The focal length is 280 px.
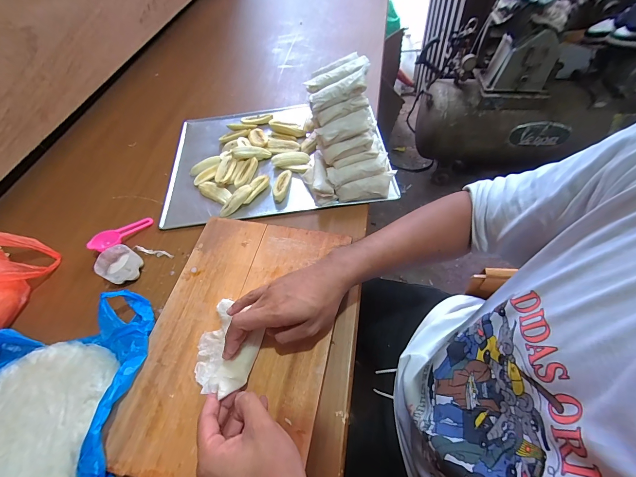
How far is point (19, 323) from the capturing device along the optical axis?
0.447m

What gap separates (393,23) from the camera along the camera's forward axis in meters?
2.238

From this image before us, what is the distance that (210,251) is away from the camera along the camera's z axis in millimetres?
463

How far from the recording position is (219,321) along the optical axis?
15.65 inches

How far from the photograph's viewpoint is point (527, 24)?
98.4 cm

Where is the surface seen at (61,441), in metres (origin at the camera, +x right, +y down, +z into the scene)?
(-0.314, 0.248, 0.341)

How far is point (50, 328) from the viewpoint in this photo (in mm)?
433

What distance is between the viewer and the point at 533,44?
1012mm

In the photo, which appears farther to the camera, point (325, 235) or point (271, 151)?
point (271, 151)

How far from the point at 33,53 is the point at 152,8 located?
502mm

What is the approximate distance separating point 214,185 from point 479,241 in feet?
1.553

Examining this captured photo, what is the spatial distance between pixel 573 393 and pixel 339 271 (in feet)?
0.730

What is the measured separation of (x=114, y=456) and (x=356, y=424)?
371 millimetres

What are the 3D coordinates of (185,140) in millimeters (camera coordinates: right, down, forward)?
(-313, -231, 662)

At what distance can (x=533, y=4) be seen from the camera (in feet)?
3.066

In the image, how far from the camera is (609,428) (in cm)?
17.3

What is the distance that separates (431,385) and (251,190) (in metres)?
0.433

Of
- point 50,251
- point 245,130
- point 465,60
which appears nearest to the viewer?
point 50,251

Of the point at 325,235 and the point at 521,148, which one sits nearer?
the point at 325,235

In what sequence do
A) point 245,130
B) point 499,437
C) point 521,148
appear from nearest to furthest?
point 499,437 < point 245,130 < point 521,148

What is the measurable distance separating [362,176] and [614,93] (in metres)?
1.335

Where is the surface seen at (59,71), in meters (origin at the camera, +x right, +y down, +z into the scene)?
(-0.648, -0.417, 0.699)

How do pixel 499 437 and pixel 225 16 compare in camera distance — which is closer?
pixel 499 437
